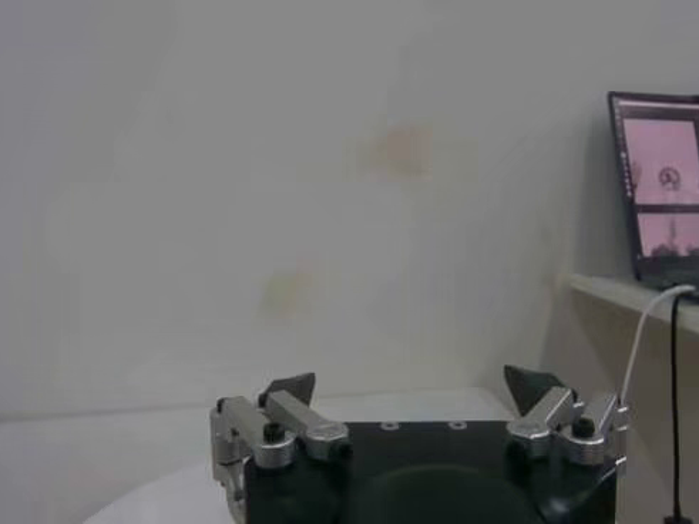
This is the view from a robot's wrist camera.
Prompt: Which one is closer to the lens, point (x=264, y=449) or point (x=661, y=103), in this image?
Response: That's point (x=264, y=449).

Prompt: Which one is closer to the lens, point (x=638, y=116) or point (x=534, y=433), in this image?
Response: That's point (x=534, y=433).

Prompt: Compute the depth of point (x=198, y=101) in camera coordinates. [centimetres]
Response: 56.3 centimeters from the camera.

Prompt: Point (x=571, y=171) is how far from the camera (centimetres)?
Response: 63.2 centimeters.

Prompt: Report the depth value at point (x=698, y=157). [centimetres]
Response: The depth is 60.1 centimeters.

